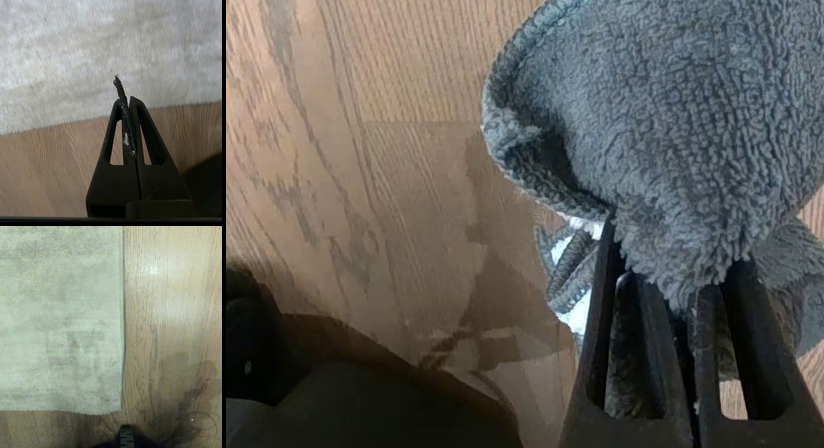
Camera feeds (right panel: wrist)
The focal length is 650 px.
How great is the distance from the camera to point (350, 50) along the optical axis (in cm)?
45.3

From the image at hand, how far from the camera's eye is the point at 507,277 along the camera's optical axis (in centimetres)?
52.1

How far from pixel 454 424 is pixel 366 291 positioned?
13.2 centimetres

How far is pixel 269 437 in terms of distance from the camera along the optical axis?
1.200 feet

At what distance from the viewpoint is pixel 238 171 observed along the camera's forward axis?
51.0cm

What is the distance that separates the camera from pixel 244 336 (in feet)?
1.72

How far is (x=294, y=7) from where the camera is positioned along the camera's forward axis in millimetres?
445

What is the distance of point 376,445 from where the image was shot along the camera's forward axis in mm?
479

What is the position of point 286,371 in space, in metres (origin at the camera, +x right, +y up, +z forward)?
(-0.200, -0.124, 0.581)

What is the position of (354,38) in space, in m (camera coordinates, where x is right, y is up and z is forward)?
(-0.111, 0.123, 0.449)

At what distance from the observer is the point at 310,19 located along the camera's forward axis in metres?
0.45

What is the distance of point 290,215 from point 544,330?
0.21m

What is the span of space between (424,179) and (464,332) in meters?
0.14

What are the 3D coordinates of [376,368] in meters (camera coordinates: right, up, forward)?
(-0.125, -0.123, 0.582)

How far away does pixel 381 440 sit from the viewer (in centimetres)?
48.7
